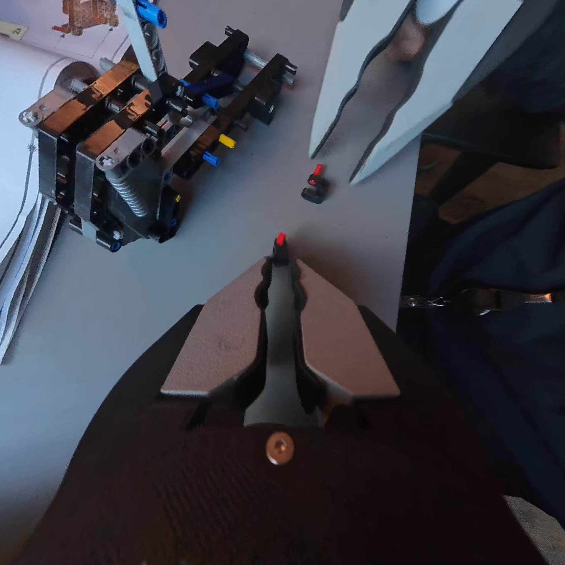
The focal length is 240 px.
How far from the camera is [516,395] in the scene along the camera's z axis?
189 mm

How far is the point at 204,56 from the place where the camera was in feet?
0.500

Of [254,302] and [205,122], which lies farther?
[205,122]

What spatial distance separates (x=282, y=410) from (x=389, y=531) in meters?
0.108

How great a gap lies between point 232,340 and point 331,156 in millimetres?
159

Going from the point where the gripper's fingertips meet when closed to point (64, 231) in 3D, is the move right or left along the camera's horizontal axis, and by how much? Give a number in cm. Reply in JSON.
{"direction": "left", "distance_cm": 13.2}

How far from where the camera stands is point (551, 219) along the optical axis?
216mm

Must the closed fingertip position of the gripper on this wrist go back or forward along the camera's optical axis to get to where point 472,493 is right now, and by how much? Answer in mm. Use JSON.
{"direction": "back", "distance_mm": 106}

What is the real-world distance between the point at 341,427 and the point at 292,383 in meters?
0.092

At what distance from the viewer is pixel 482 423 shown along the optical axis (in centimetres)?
21.1

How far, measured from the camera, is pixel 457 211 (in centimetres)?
107.8

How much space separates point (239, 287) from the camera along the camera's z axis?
10.5 centimetres

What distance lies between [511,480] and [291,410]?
22.2cm

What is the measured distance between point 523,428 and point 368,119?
0.271 metres

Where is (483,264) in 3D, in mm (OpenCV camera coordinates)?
(201, -18, 237)

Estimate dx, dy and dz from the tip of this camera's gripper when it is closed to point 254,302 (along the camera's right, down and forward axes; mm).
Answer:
(-11, 23, -56)

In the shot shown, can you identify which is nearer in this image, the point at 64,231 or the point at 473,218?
the point at 64,231

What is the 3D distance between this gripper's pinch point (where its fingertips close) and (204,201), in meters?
0.065

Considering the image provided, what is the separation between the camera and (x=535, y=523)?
0.636 metres

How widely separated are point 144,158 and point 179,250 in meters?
0.062

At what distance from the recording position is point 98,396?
13.0cm

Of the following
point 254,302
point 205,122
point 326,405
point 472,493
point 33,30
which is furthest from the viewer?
point 33,30

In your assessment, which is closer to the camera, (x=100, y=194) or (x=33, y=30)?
(x=100, y=194)

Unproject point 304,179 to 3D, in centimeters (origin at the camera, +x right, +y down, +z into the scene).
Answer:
(1.6, -7.5, 17.1)

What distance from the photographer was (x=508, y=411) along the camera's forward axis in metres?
0.193

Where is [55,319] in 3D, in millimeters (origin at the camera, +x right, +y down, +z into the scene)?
(-128, 21, 134)

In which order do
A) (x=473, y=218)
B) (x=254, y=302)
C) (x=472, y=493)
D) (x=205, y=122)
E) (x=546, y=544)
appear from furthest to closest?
(x=546, y=544)
(x=473, y=218)
(x=205, y=122)
(x=254, y=302)
(x=472, y=493)
